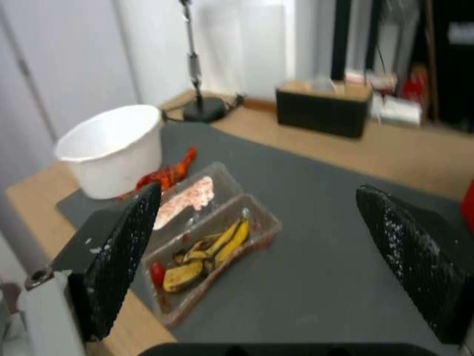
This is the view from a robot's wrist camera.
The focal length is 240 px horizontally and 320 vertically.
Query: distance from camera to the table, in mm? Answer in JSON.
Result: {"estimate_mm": 584}
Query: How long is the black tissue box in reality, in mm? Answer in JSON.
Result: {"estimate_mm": 229}
